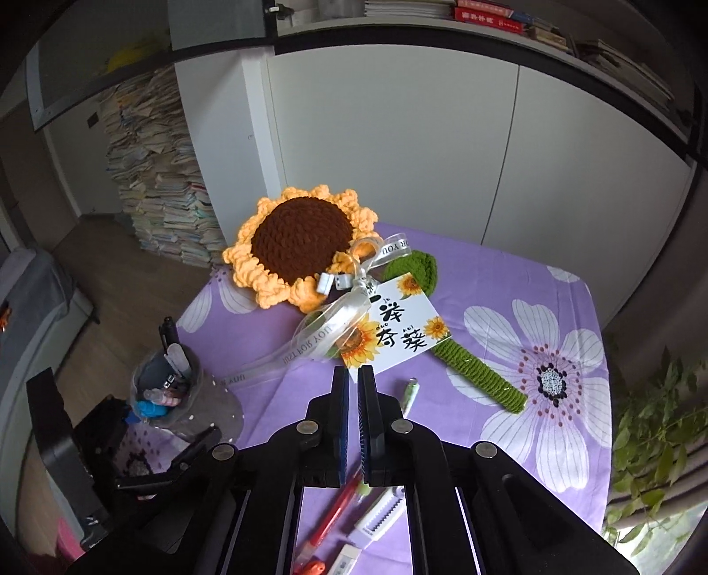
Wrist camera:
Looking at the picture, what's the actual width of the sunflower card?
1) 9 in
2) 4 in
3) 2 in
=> 2) 4 in
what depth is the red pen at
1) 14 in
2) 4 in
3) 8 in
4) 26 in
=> 3) 8 in
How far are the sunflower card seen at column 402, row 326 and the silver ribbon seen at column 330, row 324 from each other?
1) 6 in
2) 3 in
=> 2) 3 in
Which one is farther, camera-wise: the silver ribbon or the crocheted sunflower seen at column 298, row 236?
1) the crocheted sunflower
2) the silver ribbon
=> 1) the crocheted sunflower
